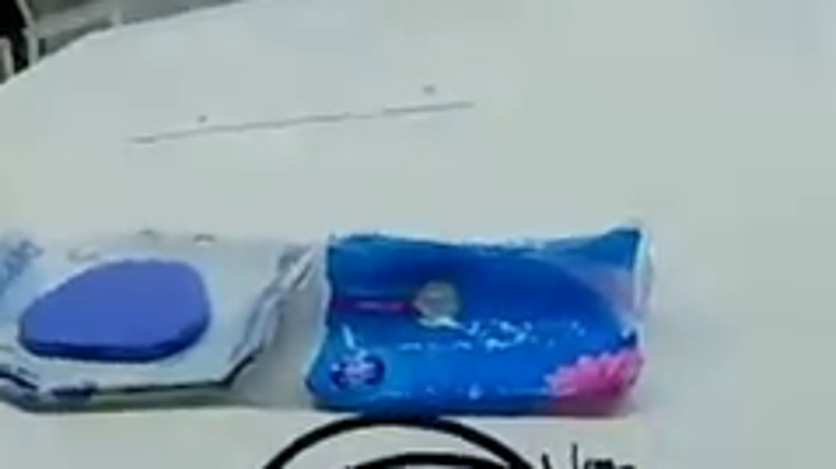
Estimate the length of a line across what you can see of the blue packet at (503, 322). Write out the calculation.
Actual size ≈ 12.9 cm
Edges: (323, 322), (641, 322)
Apparent size = 641 − 323 = 318 px
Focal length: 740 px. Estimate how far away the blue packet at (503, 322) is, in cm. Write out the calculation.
Distance from the camera = focal length × actual size / apparent size = 740 × 12.9 / 318 = 30.0 cm
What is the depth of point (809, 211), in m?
0.320
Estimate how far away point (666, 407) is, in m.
0.240
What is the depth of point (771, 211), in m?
0.330
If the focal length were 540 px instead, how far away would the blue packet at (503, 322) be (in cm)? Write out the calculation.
Distance from the camera = focal length × actual size / apparent size = 540 × 12.9 / 318 = 21.9 cm
